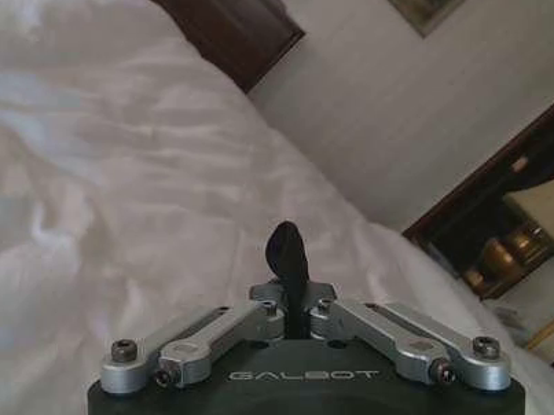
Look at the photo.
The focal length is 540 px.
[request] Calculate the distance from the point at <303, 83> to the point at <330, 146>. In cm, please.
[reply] 47.1 centimeters
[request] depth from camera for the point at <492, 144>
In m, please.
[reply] 3.704 meters
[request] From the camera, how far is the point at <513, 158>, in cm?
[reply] 360.1 centimeters
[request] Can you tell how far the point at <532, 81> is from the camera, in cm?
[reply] 354.8 centimeters
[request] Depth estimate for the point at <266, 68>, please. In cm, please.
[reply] 300.3 centimeters
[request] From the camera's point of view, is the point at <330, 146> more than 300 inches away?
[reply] nope
